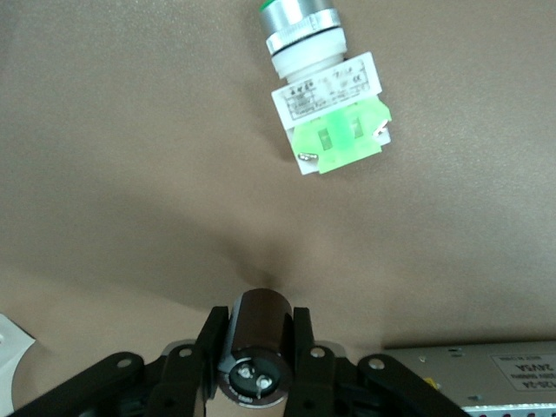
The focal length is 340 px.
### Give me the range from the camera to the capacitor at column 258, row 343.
~4.9 inches

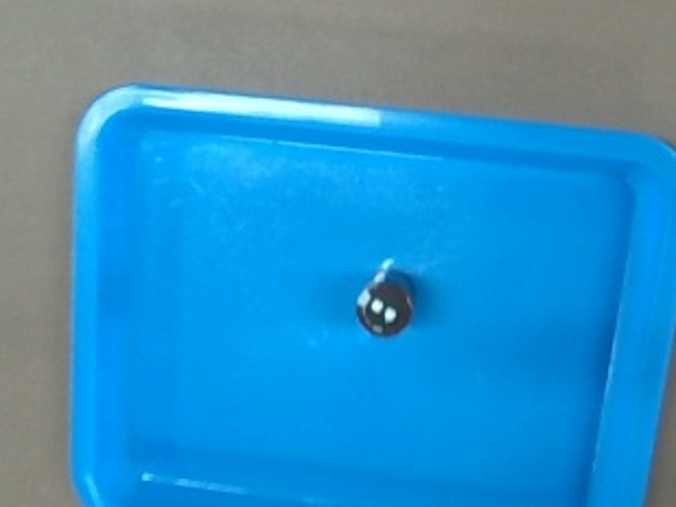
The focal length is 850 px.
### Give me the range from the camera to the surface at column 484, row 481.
~19.6 inches

